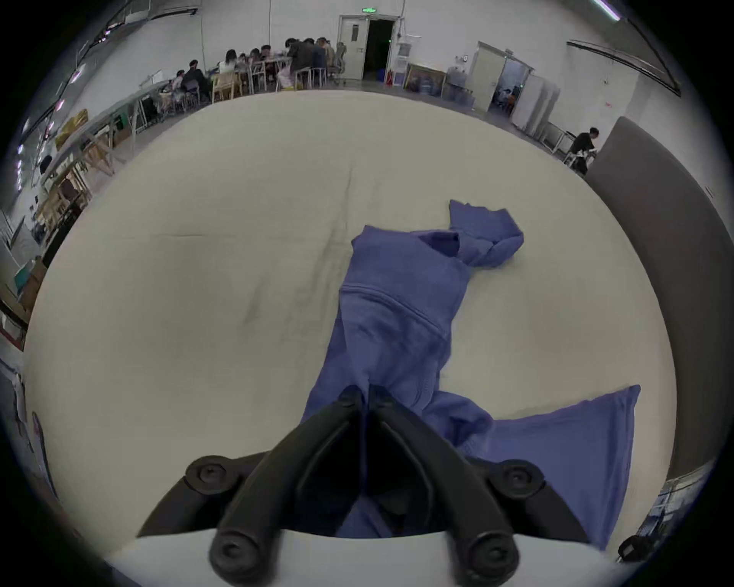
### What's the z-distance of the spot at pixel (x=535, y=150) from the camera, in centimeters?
58.1 cm.

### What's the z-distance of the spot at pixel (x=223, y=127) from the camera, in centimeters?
41.0 cm.

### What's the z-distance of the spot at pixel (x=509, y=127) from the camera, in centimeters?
363.4 cm.

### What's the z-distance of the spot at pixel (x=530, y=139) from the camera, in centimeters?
351.7 cm.

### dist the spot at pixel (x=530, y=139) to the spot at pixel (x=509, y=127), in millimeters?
629 mm.

